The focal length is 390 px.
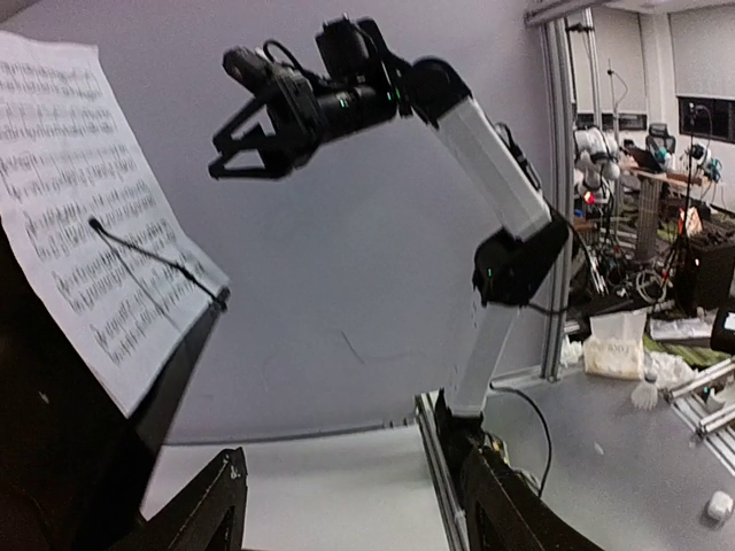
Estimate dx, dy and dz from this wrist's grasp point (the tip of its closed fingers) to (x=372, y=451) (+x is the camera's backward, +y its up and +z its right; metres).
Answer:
(-0.611, -0.300, 0.031)

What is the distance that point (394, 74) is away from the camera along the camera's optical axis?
377mm

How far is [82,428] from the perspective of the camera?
159 millimetres

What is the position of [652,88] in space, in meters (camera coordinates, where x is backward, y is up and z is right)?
(-4.124, 2.609, 4.286)

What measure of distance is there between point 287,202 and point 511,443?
592 millimetres

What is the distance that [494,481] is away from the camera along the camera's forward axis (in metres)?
0.07

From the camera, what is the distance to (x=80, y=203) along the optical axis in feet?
0.77

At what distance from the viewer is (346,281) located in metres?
0.69

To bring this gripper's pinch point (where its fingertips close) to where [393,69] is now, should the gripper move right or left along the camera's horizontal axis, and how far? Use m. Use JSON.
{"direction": "right", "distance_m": 0.039}

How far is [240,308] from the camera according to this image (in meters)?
0.69

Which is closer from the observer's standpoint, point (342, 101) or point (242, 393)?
point (342, 101)

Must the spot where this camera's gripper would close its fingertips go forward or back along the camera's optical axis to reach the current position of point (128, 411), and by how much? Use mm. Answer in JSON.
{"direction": "forward", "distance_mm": 102}

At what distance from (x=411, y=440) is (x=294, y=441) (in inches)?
9.44

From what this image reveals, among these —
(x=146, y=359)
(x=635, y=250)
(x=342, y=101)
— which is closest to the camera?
(x=146, y=359)

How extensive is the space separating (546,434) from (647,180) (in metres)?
2.62

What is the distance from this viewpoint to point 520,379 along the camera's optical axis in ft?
2.61

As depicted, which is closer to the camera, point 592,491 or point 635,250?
point 592,491

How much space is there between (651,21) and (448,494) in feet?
21.83

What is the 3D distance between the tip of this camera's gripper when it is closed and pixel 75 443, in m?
0.16

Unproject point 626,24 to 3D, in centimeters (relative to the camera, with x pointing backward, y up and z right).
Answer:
(-388.5, 347.6, 383.4)

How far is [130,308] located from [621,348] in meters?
0.91

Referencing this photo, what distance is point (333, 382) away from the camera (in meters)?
0.77

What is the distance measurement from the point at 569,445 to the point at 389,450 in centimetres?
34.3

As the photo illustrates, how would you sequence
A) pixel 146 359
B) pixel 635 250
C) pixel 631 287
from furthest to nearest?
pixel 635 250 → pixel 631 287 → pixel 146 359

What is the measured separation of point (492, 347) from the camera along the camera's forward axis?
50.2 cm

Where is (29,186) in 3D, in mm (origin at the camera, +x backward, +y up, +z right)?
(-185, 53, -208)

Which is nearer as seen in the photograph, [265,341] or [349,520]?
[349,520]
